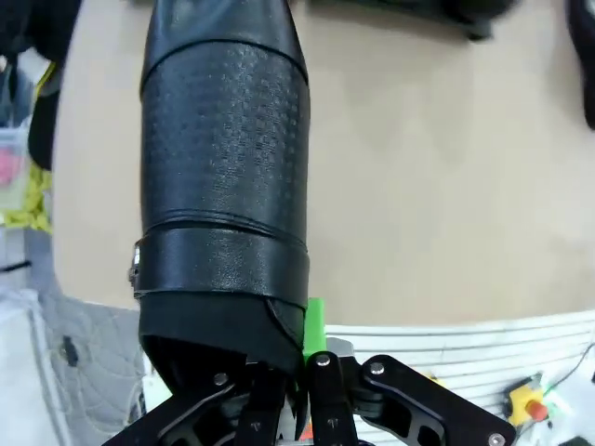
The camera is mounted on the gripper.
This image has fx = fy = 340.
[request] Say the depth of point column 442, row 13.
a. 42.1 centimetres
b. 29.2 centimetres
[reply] b. 29.2 centimetres
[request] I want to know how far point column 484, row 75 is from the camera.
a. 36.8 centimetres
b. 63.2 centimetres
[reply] a. 36.8 centimetres
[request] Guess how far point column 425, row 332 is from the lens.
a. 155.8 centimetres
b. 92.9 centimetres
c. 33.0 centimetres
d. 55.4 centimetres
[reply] d. 55.4 centimetres
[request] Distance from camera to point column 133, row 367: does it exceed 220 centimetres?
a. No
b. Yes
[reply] a. No
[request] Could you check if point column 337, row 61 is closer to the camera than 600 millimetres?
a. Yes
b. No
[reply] a. Yes
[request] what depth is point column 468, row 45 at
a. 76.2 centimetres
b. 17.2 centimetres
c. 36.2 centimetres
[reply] c. 36.2 centimetres
